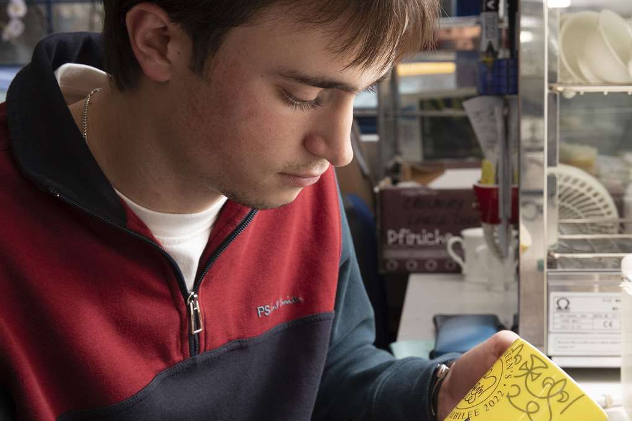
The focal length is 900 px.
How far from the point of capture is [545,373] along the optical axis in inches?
31.2

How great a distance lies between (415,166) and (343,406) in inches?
62.9

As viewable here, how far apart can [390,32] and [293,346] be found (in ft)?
1.50

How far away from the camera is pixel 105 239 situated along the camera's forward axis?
95 centimetres

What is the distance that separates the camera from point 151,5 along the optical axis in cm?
91

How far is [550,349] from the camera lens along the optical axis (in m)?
1.38

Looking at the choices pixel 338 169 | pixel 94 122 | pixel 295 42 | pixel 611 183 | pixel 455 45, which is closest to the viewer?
pixel 295 42

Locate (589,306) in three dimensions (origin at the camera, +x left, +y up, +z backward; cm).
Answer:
(-42, -15, -136)

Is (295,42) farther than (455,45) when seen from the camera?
No

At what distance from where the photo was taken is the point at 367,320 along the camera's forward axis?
51.9 inches

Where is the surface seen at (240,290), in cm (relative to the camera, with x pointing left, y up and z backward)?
(9, -10, -110)

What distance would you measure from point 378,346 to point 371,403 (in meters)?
1.32

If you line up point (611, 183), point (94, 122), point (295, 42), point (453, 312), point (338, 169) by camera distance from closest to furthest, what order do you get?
point (295, 42)
point (94, 122)
point (611, 183)
point (453, 312)
point (338, 169)

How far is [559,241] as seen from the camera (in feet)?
4.94

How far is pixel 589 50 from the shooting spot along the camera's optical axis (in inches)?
58.1

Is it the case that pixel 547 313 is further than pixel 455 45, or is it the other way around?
pixel 455 45

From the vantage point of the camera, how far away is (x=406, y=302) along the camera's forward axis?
1.97 metres

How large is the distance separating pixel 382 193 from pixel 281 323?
1198 mm

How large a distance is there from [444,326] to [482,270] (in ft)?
1.74

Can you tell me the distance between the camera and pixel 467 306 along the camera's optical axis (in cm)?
192

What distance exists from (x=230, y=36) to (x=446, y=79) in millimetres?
2113

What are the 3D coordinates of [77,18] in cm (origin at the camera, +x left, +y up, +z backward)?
(108, 87, -419)
